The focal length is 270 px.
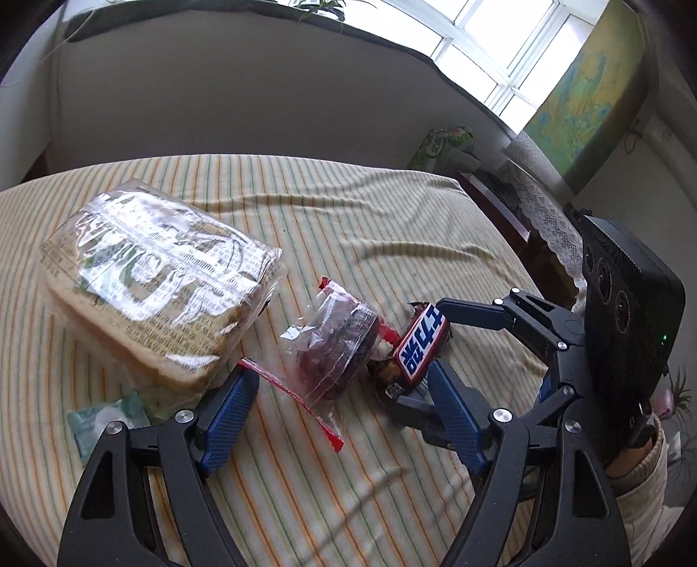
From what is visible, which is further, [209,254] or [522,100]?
[522,100]

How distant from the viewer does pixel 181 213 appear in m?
0.111

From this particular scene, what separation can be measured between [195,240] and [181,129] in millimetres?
562

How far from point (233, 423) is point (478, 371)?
168 mm

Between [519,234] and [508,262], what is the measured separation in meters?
0.473

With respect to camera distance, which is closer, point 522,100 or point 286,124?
point 286,124

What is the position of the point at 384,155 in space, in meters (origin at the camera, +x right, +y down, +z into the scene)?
(0.131, -0.427, 0.766)

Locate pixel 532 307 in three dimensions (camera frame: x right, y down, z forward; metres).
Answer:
(0.138, 0.012, 0.160)

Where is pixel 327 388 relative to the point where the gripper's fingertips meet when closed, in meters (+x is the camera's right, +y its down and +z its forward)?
(-0.006, 0.005, -0.026)

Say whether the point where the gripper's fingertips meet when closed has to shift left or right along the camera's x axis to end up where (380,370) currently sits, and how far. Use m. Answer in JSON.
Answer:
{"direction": "right", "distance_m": 0.020}

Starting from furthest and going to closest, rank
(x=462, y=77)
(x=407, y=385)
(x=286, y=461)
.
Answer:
1. (x=462, y=77)
2. (x=407, y=385)
3. (x=286, y=461)

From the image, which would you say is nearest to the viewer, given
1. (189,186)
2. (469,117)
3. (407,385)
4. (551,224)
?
(407,385)

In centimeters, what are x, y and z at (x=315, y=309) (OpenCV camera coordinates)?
(-1.2, 0.8, 11.5)

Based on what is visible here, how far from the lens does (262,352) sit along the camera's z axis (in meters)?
0.126

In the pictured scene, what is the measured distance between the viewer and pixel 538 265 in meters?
1.114

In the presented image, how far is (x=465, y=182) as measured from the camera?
2.283 ft

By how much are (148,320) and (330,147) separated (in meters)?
0.717

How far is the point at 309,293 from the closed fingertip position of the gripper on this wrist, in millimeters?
48

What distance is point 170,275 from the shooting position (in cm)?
9.0

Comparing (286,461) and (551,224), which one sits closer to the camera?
(286,461)

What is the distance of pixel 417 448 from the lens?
123 millimetres

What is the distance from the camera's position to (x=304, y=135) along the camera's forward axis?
0.604 metres

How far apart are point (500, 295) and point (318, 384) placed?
236 millimetres

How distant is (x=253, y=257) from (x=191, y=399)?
0.222 ft

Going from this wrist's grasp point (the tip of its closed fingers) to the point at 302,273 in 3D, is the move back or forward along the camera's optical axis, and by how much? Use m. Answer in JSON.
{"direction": "forward", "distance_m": 0.034}

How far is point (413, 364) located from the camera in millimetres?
137

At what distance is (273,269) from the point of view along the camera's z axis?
0.402ft
